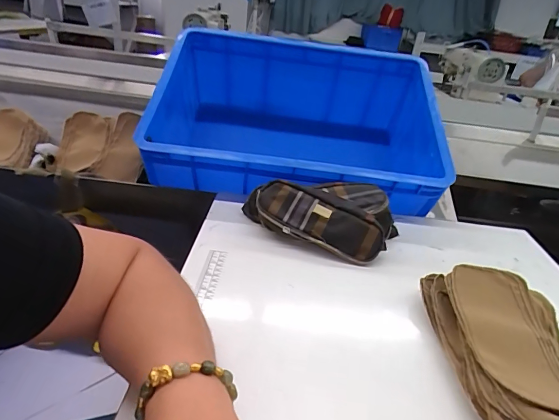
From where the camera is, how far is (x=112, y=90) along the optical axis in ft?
3.107

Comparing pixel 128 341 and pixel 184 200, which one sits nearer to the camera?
pixel 128 341

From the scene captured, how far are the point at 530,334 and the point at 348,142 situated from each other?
23.76 inches

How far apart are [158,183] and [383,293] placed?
410mm

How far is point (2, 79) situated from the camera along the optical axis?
3.036ft

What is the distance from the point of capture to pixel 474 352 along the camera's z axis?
0.353 meters

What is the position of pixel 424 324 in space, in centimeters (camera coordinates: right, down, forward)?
(15.8, 12.4, 41.1)

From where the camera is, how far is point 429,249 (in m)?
0.565

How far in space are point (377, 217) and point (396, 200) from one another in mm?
125

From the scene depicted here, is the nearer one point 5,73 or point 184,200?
point 184,200

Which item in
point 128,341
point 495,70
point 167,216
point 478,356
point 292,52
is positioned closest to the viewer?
point 128,341

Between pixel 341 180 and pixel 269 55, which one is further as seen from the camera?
pixel 269 55

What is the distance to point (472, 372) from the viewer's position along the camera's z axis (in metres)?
0.348

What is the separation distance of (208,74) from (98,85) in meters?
0.323

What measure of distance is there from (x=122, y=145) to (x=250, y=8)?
125.3 cm

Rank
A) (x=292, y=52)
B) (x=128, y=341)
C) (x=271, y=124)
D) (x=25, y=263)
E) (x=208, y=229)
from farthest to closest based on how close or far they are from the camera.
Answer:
(x=271, y=124) → (x=292, y=52) → (x=208, y=229) → (x=128, y=341) → (x=25, y=263)

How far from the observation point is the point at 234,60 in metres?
0.818

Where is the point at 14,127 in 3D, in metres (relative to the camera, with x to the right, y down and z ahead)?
(-0.521, -0.162, 0.741)

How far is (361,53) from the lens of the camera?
31.50 inches

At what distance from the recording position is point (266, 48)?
0.785 metres

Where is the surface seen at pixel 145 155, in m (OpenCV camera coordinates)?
(-0.214, -0.087, 0.602)

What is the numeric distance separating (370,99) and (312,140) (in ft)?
0.570

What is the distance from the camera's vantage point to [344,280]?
49.3 cm
